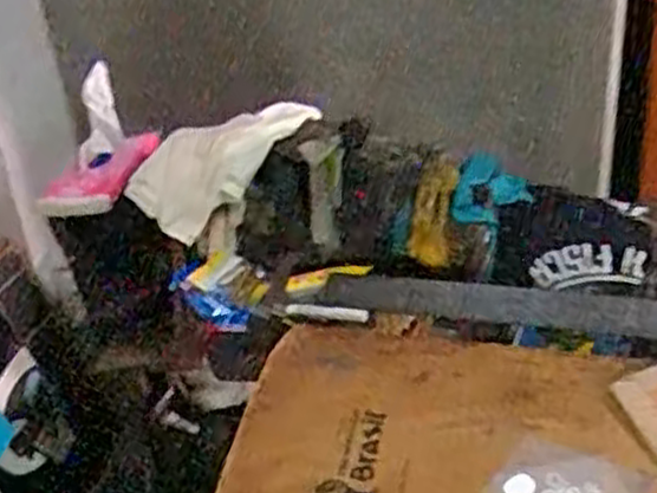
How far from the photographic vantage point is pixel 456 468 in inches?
28.16

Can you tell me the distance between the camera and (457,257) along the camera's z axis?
101.9 centimetres

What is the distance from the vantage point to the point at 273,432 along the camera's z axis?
75.0 cm

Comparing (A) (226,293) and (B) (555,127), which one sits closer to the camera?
(A) (226,293)

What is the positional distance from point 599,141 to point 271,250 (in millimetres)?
487

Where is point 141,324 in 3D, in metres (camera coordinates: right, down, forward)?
(-0.234, 0.097, 1.118)

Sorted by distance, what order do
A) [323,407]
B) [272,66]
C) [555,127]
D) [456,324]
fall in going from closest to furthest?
[323,407], [456,324], [555,127], [272,66]

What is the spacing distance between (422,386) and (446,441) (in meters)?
0.06

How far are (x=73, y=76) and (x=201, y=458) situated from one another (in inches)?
26.89

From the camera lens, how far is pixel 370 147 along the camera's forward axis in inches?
40.33

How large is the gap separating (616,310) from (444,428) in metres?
0.19

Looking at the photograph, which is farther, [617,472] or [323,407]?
[323,407]

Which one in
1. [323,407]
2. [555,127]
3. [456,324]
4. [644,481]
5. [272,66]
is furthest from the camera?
[272,66]

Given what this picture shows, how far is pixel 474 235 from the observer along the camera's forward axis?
1.03 metres

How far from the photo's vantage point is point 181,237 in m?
1.03

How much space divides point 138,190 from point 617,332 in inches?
21.68

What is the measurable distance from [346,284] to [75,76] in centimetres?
81.6

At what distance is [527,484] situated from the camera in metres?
0.70

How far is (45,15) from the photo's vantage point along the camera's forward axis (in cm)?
149.9

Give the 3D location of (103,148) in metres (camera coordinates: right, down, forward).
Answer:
(-0.281, -0.122, 1.113)

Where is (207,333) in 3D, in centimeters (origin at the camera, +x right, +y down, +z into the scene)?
(-14.0, 10.1, 104.0)

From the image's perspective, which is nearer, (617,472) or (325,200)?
(617,472)

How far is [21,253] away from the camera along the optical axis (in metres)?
1.53
